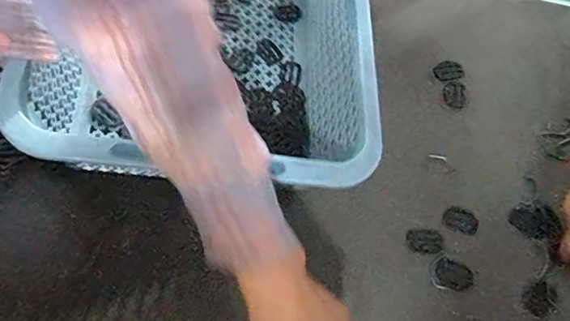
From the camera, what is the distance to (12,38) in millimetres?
341

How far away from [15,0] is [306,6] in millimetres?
350

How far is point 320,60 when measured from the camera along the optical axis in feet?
1.784

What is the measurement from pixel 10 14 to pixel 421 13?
463 mm

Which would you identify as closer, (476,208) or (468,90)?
(476,208)

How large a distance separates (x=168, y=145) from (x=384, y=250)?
10.67 inches

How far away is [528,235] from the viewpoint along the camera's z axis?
0.493m

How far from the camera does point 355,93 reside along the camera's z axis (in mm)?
454

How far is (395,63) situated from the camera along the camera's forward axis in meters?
0.580

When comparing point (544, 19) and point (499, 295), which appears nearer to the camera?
point (499, 295)

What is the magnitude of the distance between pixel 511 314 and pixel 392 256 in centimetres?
11.9

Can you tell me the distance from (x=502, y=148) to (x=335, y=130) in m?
0.200

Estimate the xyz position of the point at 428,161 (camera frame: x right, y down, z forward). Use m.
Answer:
(0.153, 0.001, 0.531)

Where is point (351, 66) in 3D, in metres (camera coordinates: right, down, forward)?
(0.063, -0.088, 0.470)

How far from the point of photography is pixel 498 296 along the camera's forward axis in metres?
0.469

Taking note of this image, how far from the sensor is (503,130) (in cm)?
55.4

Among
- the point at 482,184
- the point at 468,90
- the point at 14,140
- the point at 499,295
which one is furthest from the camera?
the point at 468,90

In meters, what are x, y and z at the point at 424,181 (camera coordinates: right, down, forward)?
(0.145, 0.022, 0.520)

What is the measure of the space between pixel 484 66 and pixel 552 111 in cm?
9.0

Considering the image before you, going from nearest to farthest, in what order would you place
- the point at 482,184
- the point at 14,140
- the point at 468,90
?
the point at 14,140 → the point at 482,184 → the point at 468,90

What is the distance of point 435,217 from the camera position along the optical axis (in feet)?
1.648

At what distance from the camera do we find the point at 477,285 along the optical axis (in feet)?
1.549

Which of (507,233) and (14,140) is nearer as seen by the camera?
(14,140)
